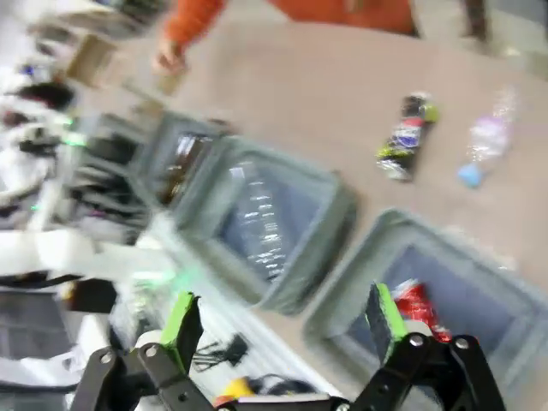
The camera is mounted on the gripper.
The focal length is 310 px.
Prompt: Depth estimate for point column 410, row 352, please. Round it.
Response: Estimated at 9 centimeters.

Prompt: which one is more distant point column 292, row 361 or point column 94, row 288
Response: Point column 94, row 288.

Prompt: How far is point column 265, row 11 from me, looking through this camera? Round it.
Response: Approximately 224 centimeters.

